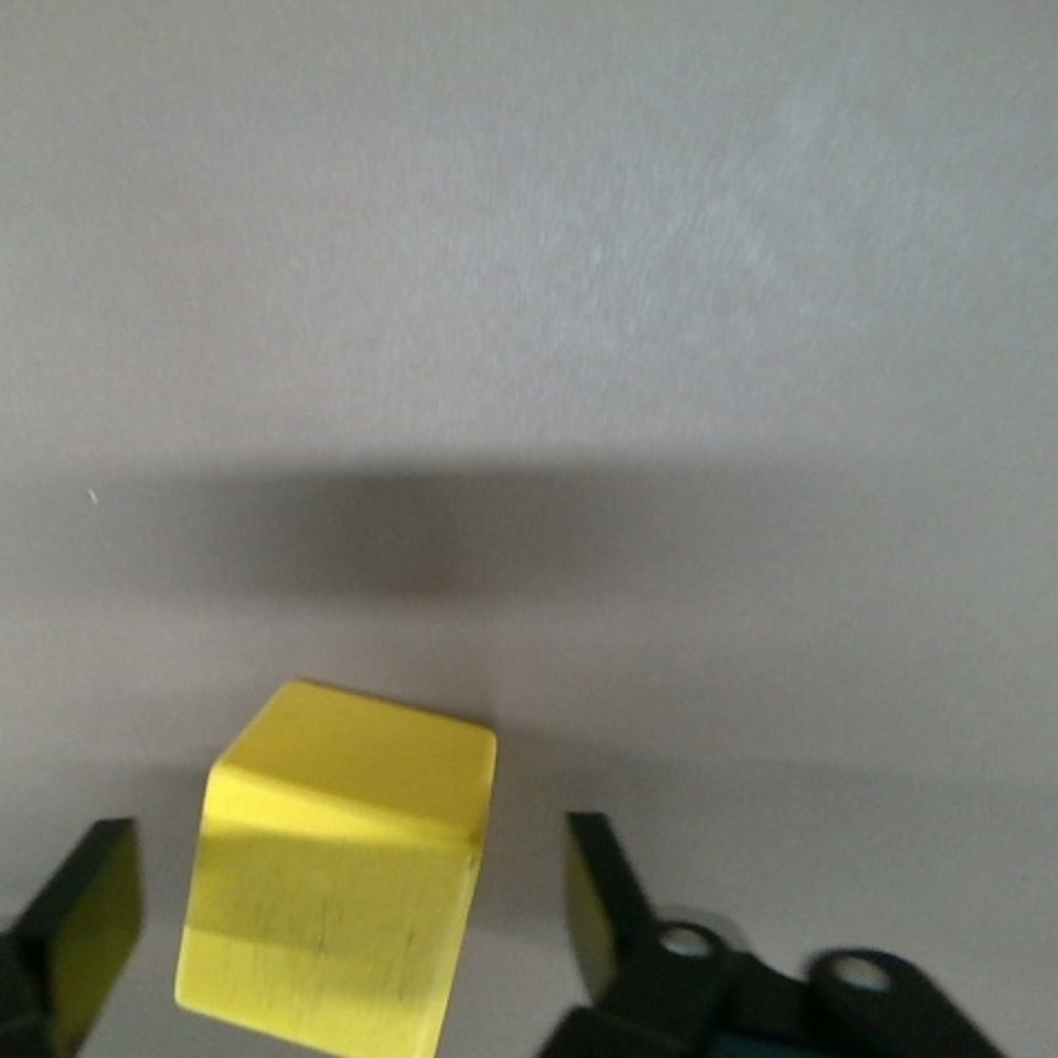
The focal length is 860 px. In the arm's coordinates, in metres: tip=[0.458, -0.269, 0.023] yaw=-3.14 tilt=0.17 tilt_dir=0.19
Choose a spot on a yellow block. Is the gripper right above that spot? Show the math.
Yellow block: at (337, 877)
Where the gripper would land: (352, 842)
Error right in the picture ≈ 0.000 m
Error up in the picture ≈ 0.000 m
Picture right, in the arm's axes = (cos(yaw), sin(yaw)) = (cos(-3.14), sin(-3.14)) = (-1.000, -0.002)
Picture up, in the arm's axes = (-sin(yaw), cos(yaw)) = (0.002, -1.000)
Move = error right × picture right + error up × picture up = 0.000 × (-1.000, -0.002) + 0.000 × (0.002, -1.000) = (0.000, 0.000) m
Target = tip + move = (0.458, -0.269) + (0.000, 0.000) = (0.458, -0.269) m
Distance to move = √(0.000² + 0.000²) = 0.000 m
Lined up (within 0.02 m)? 0.000 < 0.02, so yes
